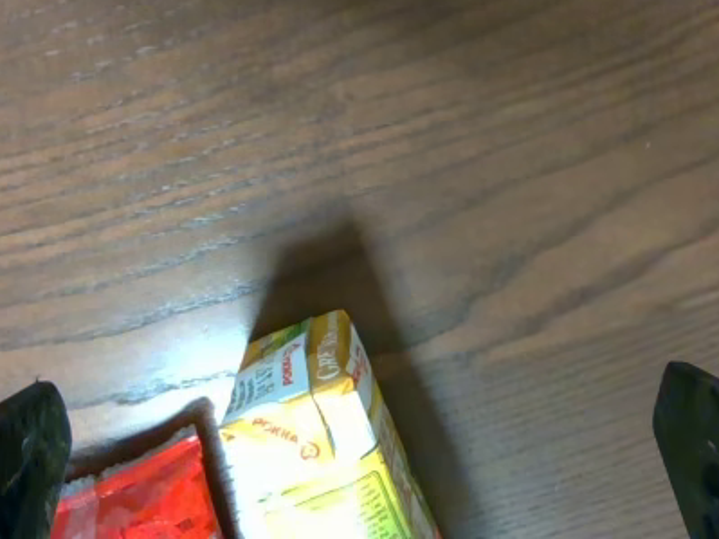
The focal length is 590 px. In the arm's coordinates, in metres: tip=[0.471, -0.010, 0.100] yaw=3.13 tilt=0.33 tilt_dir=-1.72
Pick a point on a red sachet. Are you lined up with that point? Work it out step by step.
Red sachet: at (146, 502)
Spot straight below the gripper: (334, 283)
Error right in the image ≈ -0.061 m
Error up in the image ≈ -0.069 m
Image right, in the arm's axes = (cos(yaw), sin(yaw)) = (cos(3.13), sin(3.13)) = (-1.000, 0.012)
Image up, in the arm's axes = (-sin(yaw), cos(yaw)) = (-0.012, -1.000)
Move = error right * image right + error up * image up = -0.061 * (-1.000, 0.012) + (-0.069) * (-0.012, -1.000) = (0.062, 0.068) m
Target = tip + move = (0.471, -0.010) + (0.062, 0.068) = (0.533, 0.058) m
Length of the move = sqrt(0.062^2 + 0.068^2) = 0.092 m
Lined up (within 0.02 m)? 0.092 >= 0.02, so no
